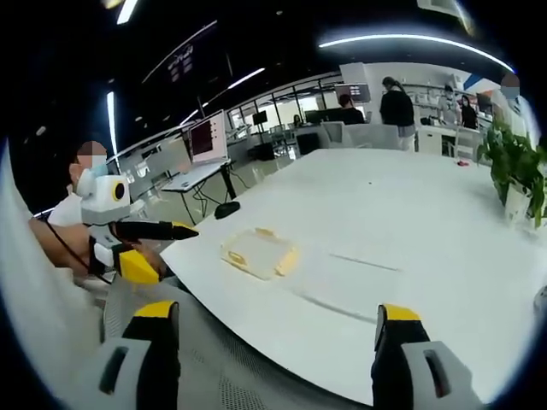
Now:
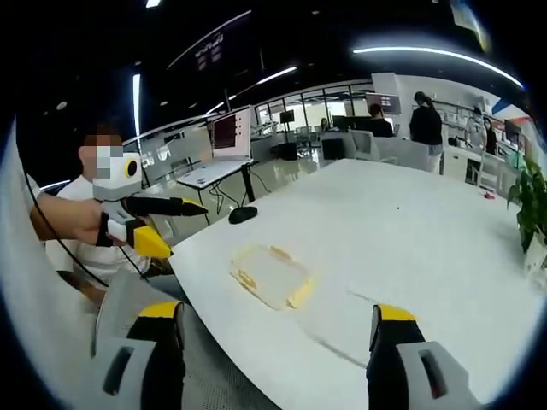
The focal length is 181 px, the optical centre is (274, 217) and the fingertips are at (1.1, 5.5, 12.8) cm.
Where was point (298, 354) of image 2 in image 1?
[292, 313]
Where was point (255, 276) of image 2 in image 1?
[244, 254]
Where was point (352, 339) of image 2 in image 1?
[340, 293]
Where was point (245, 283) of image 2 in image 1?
[235, 262]
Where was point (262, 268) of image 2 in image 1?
[250, 248]
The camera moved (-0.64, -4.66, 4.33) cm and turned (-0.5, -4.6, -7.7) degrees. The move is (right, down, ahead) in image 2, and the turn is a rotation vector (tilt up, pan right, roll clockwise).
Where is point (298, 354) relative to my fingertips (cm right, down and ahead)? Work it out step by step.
Same point in image 1: (292, 313)
Lens distortion: too large to triangulate
Estimated depth ≈ 20.4 cm
Right of the camera ≈ 3.5 cm
Down from the camera ≈ 19.7 cm
Offset = (right, down, depth) - fingertips = (3.5, 19.7, 20.4) - (1.1, 5.5, 12.8) = (2.4, 14.2, 7.6) cm
Would the fingertips close on that exact spot? no
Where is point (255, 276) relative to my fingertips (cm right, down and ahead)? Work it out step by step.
Same point in image 1: (244, 254)
Lens distortion: too large to triangulate
Estimated depth ≈ 36.5 cm
Right of the camera ≈ -4.1 cm
Down from the camera ≈ 12.4 cm
Offset = (right, down, depth) - fingertips = (-4.1, 12.4, 36.5) - (1.1, 5.5, 12.8) = (-5.2, 6.9, 23.7) cm
Would the fingertips close on that exact spot? no
